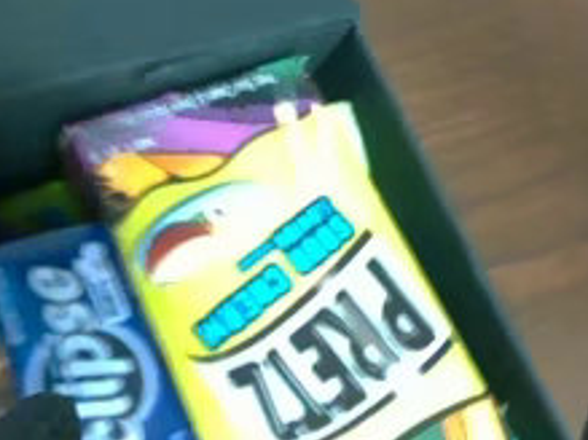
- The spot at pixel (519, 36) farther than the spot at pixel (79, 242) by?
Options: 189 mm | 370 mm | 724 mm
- 189 mm
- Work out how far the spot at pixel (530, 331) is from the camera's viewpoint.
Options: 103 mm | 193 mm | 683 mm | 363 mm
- 363 mm
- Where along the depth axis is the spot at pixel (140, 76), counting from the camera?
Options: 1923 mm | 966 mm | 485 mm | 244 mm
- 244 mm
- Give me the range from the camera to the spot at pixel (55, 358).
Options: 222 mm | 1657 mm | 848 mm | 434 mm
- 222 mm
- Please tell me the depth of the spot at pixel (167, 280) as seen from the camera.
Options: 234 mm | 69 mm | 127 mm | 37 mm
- 234 mm
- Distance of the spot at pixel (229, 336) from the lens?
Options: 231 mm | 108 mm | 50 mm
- 231 mm
